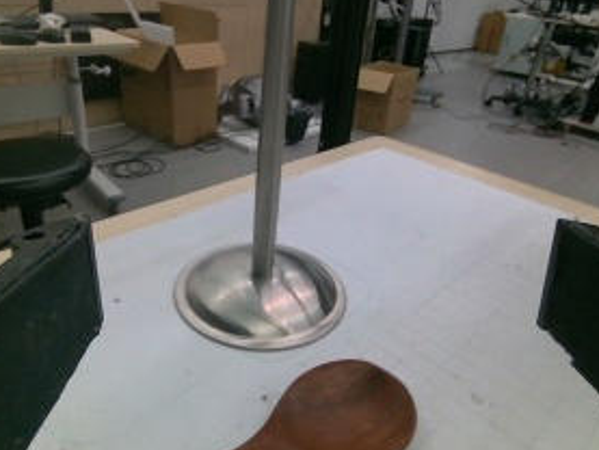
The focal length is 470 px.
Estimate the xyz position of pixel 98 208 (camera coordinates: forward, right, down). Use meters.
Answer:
(1.799, -0.792, -0.064)

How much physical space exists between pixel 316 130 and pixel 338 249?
2.443m

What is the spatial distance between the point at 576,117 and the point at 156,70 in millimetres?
2880

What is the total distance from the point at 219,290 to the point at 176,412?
0.121 meters

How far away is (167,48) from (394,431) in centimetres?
226.2

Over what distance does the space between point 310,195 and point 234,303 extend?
0.239m

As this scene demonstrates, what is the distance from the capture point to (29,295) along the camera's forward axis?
0.062 m

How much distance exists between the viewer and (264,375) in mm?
333

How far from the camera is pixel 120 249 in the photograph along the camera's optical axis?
45.0 cm

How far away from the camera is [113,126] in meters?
2.669

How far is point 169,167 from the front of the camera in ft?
7.283

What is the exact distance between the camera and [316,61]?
3185 mm

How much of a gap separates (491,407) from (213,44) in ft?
7.635

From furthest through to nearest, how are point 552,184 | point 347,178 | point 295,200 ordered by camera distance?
1. point 552,184
2. point 347,178
3. point 295,200

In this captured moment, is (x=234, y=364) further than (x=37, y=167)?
No

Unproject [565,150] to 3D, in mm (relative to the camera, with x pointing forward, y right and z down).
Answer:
(2946, 1622, -459)

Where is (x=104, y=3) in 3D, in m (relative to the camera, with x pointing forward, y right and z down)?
(2.309, -0.999, -1.136)

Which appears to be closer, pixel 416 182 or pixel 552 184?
pixel 416 182

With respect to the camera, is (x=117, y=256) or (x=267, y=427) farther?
(x=117, y=256)

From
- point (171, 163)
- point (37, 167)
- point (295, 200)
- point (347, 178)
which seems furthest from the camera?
point (171, 163)

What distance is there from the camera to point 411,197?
2.021ft

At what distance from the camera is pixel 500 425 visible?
31.7 centimetres

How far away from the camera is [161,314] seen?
1.235ft
